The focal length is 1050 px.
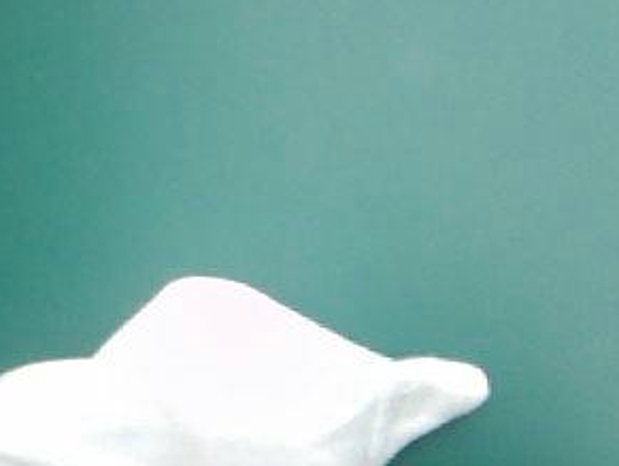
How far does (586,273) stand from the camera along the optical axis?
176 mm

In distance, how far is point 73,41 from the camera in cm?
18.9

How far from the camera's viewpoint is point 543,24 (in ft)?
0.59

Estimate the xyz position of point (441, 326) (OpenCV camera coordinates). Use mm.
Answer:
(22, 16, 177)

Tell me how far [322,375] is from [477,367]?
0.089 ft

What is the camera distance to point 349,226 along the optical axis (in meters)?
0.18

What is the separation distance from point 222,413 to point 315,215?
0.04 m

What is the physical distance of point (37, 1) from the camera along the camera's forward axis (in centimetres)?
19.1

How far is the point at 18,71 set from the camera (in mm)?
190

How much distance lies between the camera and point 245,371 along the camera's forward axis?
0.17 metres

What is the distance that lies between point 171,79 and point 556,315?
0.253 feet

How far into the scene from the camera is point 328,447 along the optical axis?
0.16 metres

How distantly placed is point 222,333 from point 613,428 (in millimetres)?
64

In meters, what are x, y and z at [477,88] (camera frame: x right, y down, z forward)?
(0.028, -0.024, 0.180)

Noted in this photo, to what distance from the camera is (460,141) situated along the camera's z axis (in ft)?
0.59

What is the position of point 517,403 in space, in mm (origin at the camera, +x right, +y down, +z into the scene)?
(34, 28, 174)

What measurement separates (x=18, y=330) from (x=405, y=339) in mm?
69
